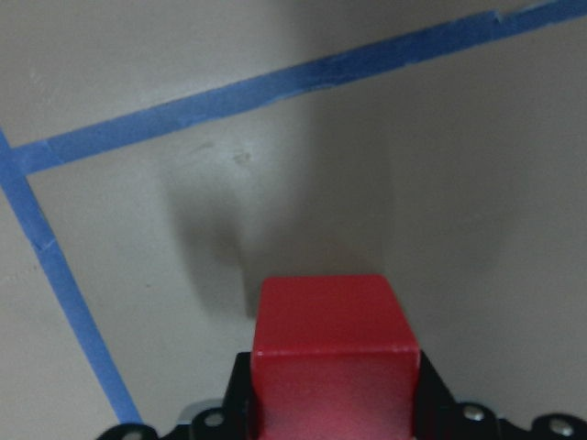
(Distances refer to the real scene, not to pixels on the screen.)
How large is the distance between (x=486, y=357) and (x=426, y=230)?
0.218ft

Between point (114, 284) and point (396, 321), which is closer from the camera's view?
point (396, 321)

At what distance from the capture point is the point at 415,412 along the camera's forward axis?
132mm

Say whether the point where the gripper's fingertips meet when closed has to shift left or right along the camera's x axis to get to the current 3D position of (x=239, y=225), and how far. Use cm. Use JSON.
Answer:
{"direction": "left", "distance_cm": 3.4}

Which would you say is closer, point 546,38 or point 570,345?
point 546,38

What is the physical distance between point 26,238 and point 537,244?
0.20m

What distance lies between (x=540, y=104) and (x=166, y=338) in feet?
0.55

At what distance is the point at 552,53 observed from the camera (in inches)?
5.66

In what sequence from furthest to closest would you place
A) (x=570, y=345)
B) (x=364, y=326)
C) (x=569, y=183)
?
(x=570, y=345) > (x=569, y=183) > (x=364, y=326)

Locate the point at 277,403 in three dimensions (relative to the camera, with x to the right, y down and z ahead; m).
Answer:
(-0.006, 0.055, 0.128)

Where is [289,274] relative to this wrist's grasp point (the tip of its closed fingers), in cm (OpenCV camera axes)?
(-1.5, -3.7, 0.7)

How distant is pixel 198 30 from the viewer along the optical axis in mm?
138

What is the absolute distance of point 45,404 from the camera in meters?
0.18

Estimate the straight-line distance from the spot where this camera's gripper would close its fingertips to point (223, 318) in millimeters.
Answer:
47

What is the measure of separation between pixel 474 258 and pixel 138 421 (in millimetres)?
159

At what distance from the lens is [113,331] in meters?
0.17

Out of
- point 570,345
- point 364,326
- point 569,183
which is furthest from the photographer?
point 570,345

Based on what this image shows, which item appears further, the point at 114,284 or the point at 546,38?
the point at 114,284

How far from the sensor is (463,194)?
15.9cm

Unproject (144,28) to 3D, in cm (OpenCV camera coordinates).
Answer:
(-4.9, -6.3, 13.8)

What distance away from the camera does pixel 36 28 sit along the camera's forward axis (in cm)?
13.7

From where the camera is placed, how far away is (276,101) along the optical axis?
5.75 inches

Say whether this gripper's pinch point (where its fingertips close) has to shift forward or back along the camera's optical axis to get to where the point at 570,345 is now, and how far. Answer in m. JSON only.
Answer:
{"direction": "forward", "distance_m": 0.021}

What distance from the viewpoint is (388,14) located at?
0.454ft

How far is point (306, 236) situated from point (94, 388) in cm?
11.3

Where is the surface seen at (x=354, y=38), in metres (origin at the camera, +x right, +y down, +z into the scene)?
(0.019, -0.061, 0.140)

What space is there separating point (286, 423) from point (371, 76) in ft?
0.38
